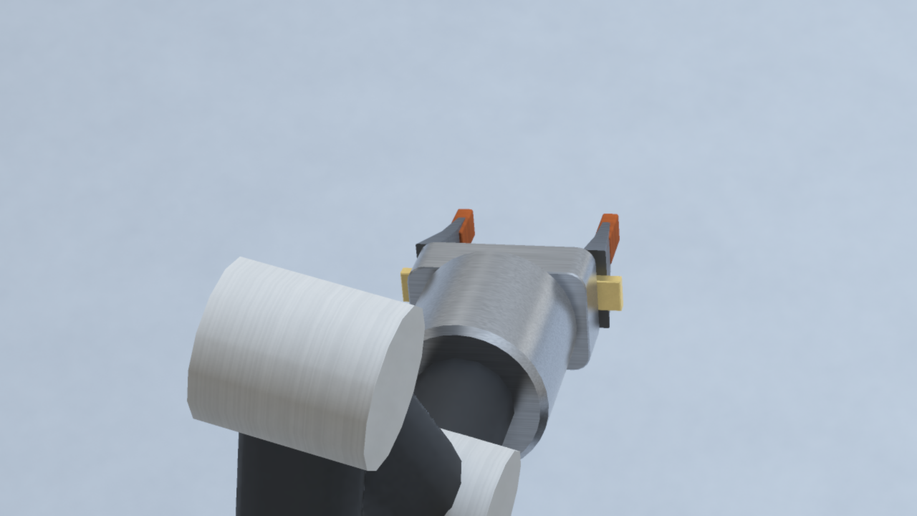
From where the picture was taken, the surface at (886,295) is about one hundred fifty-three centimetres away.
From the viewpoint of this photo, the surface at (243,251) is one hundred fifty-five centimetres away.
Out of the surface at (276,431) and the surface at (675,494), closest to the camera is the surface at (276,431).
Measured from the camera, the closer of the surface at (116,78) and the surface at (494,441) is the surface at (494,441).
